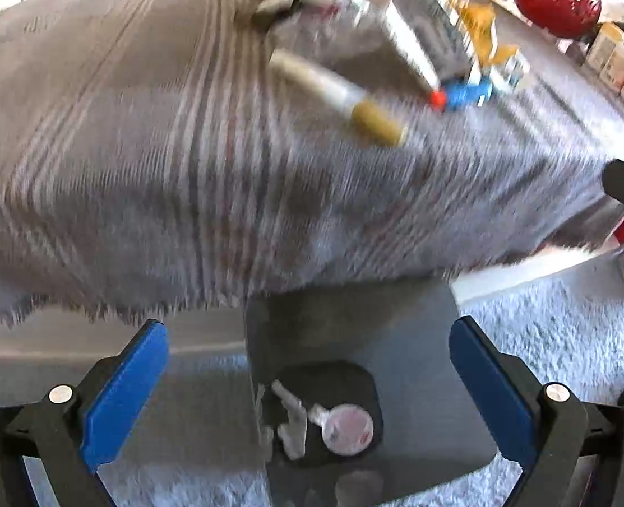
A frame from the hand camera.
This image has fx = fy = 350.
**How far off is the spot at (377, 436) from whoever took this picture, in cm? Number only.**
41.1

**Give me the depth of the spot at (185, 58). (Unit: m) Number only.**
0.195

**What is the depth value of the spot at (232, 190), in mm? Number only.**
158

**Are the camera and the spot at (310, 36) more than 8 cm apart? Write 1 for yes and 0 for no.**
1

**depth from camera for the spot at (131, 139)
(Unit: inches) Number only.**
5.9

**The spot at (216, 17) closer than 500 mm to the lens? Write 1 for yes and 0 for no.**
1

